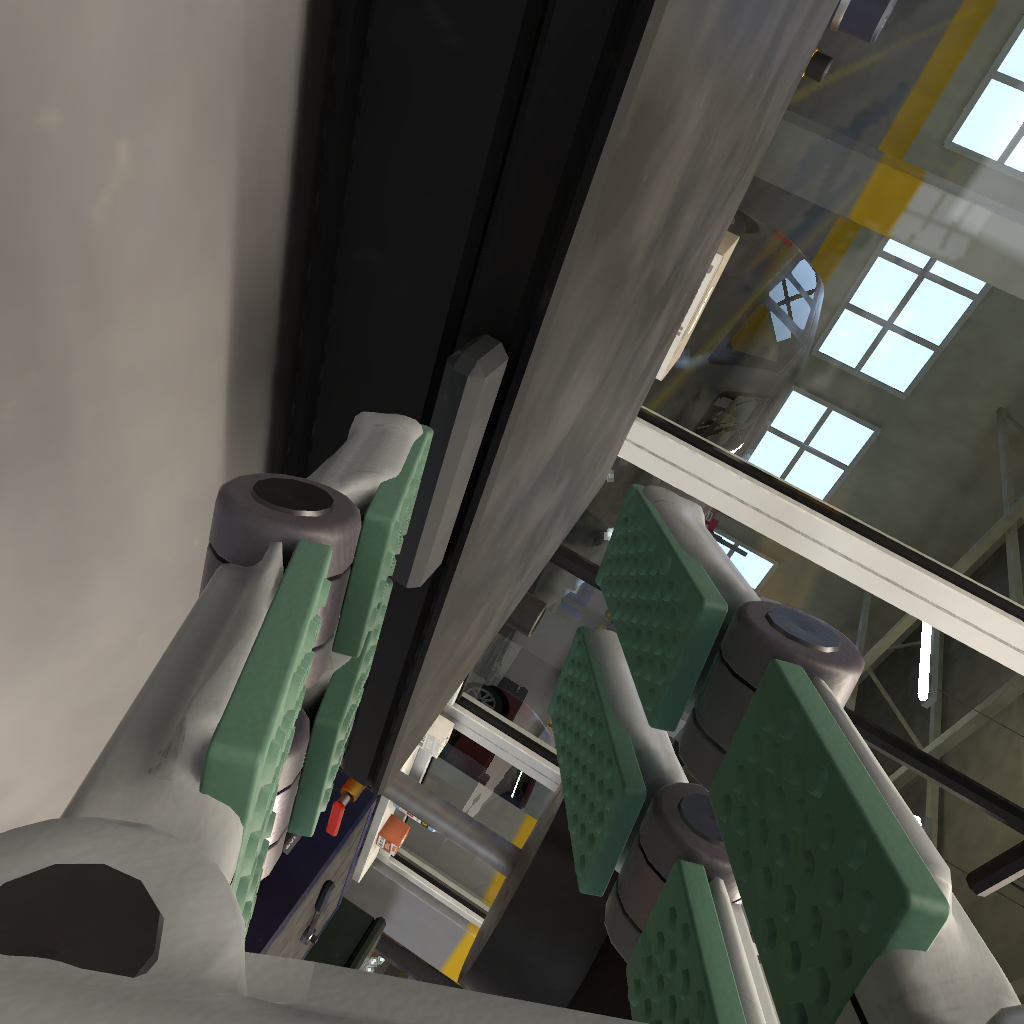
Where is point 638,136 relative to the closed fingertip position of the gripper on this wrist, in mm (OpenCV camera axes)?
(30, -99, 36)

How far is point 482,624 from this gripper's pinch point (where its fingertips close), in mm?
217

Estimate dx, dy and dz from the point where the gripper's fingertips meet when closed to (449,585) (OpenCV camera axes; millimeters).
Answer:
(-17, 4, 113)

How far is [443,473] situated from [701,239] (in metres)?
0.210

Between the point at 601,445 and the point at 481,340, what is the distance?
22.8cm

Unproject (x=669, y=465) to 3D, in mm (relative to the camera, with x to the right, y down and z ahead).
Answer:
(268, -79, 1312)

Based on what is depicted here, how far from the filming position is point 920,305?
1002.7 centimetres

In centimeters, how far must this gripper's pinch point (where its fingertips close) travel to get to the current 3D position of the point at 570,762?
2.8

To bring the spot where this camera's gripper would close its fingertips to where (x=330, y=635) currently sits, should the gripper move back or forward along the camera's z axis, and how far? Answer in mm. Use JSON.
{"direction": "back", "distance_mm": 38}

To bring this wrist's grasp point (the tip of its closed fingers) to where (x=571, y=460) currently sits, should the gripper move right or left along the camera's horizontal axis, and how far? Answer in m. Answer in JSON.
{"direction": "right", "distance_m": 0.028}

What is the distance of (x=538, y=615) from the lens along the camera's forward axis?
1.775 feet

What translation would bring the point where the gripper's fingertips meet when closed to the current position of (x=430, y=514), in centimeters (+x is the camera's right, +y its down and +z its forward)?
(-1.9, -1.8, 7.5)

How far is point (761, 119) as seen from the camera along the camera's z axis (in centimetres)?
31.7

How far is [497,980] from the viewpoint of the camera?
38.56 inches

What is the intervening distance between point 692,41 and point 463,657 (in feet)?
0.820

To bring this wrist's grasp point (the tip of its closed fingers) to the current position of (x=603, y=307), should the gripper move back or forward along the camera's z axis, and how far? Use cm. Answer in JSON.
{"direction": "forward", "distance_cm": 9.6}

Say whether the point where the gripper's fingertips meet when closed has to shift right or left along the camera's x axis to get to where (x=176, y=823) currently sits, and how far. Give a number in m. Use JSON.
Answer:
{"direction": "left", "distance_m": 0.018}

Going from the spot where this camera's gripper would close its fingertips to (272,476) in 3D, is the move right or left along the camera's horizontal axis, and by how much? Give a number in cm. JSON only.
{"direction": "left", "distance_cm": 2.5}

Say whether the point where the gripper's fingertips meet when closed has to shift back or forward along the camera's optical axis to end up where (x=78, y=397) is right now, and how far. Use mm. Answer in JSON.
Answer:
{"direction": "forward", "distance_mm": 27}

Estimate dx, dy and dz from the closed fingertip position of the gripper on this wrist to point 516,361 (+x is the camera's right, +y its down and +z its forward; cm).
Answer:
(0.4, -5.5, 6.0)
